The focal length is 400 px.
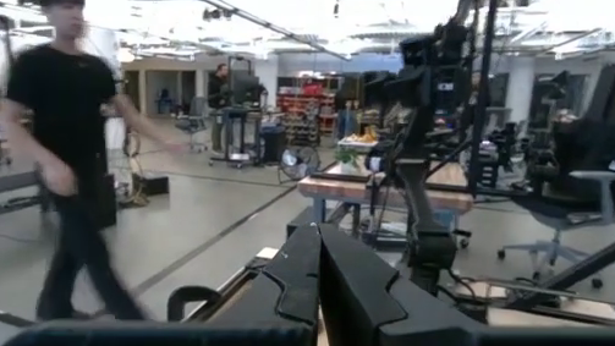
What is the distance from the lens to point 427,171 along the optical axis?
964 mm

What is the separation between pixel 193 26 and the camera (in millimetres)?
5373

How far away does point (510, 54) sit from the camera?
15.344 ft

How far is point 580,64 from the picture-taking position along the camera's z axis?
4548 mm

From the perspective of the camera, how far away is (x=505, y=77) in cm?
468.5

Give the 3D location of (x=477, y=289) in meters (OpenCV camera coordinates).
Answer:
(0.359, 0.247, 0.852)

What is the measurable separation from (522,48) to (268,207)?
3498mm

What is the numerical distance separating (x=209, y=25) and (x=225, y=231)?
3164mm

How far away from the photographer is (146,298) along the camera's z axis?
2490 mm

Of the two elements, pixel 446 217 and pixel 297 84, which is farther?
pixel 297 84

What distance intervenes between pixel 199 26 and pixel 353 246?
231.31 inches

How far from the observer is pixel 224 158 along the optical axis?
579.2cm

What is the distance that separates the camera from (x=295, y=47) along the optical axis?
5454 mm

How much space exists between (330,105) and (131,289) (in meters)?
3.634

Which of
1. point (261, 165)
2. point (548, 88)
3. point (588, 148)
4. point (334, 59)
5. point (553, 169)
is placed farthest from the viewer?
point (261, 165)

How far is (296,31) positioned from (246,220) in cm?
283.2

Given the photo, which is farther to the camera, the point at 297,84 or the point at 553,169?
the point at 297,84

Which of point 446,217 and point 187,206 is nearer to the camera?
point 446,217

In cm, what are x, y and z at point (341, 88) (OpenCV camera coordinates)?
(44.7, -112.8, 536.3)

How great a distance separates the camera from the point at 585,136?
3100 mm

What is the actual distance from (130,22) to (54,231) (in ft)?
9.978

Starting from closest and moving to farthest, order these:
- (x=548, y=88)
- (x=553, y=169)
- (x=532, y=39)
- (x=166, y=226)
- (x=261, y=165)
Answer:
(x=553, y=169), (x=166, y=226), (x=548, y=88), (x=532, y=39), (x=261, y=165)

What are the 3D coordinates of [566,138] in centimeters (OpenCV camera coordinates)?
(203.0, -26.8, 321.5)
